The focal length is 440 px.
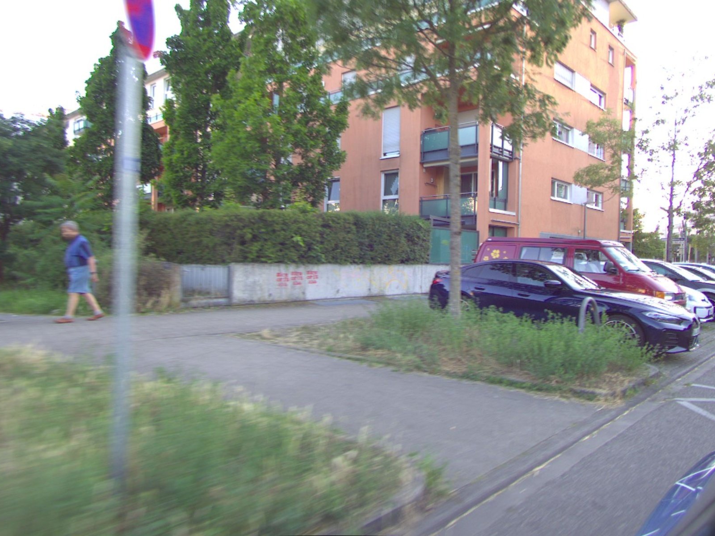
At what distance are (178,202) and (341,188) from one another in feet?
25.8

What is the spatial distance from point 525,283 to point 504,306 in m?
0.56

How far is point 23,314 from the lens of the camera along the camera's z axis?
27.3ft

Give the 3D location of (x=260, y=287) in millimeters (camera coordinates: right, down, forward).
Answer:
(-2428, 476, 10966)

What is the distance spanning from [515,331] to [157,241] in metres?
10.2

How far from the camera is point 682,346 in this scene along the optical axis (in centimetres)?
702

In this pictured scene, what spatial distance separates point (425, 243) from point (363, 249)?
3052mm

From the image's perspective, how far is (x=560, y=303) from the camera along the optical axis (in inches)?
310

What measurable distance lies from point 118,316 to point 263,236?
3931mm

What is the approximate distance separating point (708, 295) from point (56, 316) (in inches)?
565

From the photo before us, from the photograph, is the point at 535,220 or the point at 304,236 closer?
the point at 304,236

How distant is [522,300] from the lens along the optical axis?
27.5 feet

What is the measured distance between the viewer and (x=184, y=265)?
11.9m

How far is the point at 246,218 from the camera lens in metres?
10.6

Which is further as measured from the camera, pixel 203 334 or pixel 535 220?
pixel 535 220

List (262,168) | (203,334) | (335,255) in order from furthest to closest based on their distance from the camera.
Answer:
(262,168) > (335,255) > (203,334)

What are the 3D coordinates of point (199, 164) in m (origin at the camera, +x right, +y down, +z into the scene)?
(-6.52, -4.12, 17.96)

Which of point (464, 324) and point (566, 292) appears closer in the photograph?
point (464, 324)

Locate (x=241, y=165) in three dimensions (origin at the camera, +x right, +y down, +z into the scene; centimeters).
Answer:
(-352, -298, 1317)

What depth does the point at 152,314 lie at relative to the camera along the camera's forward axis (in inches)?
344

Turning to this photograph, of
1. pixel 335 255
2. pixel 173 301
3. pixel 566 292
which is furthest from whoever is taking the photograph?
pixel 335 255

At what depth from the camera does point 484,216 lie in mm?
17939

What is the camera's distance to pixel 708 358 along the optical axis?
7564 millimetres
